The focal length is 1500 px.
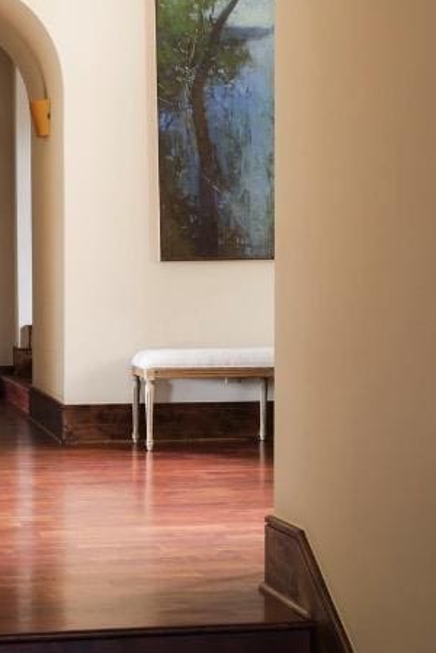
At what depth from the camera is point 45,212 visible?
11320 millimetres

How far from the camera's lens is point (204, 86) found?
34.0 feet

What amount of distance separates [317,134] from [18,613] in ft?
6.34

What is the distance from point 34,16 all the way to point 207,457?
322 cm

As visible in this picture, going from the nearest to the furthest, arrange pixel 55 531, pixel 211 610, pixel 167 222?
pixel 211 610
pixel 55 531
pixel 167 222

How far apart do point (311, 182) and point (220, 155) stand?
526 centimetres

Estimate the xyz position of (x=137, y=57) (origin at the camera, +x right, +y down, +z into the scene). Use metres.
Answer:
(-0.56, -1.86, 10.27)

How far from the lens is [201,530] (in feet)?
22.8

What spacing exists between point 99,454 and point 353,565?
5.15 meters

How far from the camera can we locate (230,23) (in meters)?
10.4

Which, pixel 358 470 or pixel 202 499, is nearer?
pixel 358 470

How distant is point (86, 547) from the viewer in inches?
258

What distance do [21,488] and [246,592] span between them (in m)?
3.05

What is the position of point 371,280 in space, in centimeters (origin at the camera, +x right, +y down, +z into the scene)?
(47, -14, 457)

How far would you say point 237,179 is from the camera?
10.4 metres

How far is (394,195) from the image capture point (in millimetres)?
4357

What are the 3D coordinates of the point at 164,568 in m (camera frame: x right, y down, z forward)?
(-0.21, 0.97, 6.05)

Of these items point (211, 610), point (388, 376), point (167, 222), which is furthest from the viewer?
point (167, 222)

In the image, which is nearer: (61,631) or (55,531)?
(61,631)

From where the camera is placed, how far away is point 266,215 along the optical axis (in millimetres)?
10485

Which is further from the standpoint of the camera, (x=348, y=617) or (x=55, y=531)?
(x=55, y=531)

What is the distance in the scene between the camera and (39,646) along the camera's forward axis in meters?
4.89

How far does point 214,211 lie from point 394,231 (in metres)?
6.07
